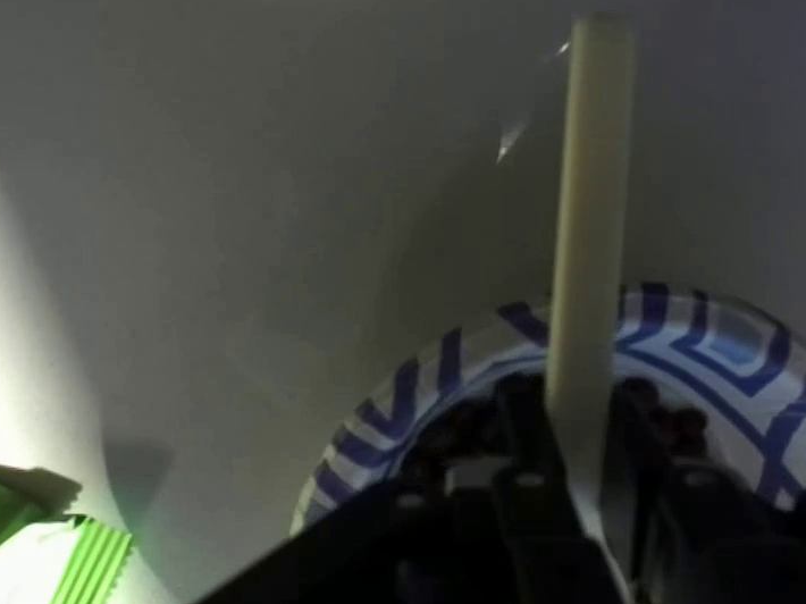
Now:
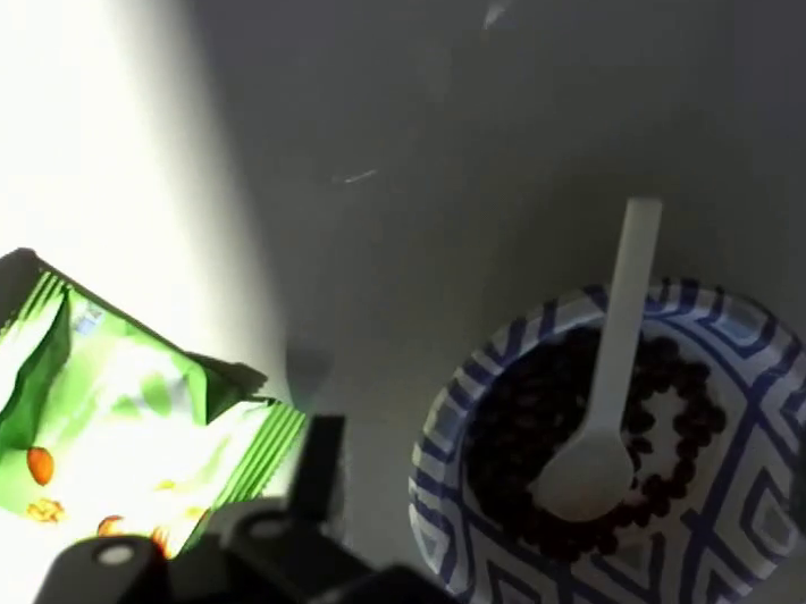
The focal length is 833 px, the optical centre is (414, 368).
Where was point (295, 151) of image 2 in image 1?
[70, 152]
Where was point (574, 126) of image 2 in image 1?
[470, 86]
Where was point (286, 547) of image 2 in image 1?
on the gripper
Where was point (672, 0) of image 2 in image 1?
out of view
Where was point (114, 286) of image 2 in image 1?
out of view
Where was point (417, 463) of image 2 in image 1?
hidden
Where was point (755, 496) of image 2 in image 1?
hidden
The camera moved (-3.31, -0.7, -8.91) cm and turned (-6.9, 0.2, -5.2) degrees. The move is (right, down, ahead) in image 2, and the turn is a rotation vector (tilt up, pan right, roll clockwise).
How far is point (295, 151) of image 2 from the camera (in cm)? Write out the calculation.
Match in image 1: (70, 152)
Lens distortion: small
Corrected for the turn = (70, 152) rotated by (6.9, -0.2, 5.2) degrees = (79, 8)
Parallax in x = 79 − 295 = -216 px
Pixels from centre = 79 − 414 = -335 px
Depth = (focal length × move right − pixels from centre × move ahead) ÷ parallax = (833 × (-3.31) − (-335) × (-8.91)) ÷ (-216) = (-2757.23 − 2984.85) ÷ (-216) = -5742.08 ÷ (-216) = 26.6 cm
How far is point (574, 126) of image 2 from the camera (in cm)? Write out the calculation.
Match in image 1: (470, 86)
Lens distortion: small
Corrected for the turn = (470, 86) rotated by (6.9, -0.2, 5.2) degrees = (501, -24)
Parallax in y = -24 − 126 = -150 px
Pixels from centre = -24 − 368 = -392 px
Depth = (focal length × move down − pixels from centre × move ahead) ÷ parallax = (833 × (-0.7) − (-392) × (-8.91)) ÷ (-150) = (-583.1 − 3492.72) ÷ (-150) = -4075.82 ÷ (-150) = 27.2 cm
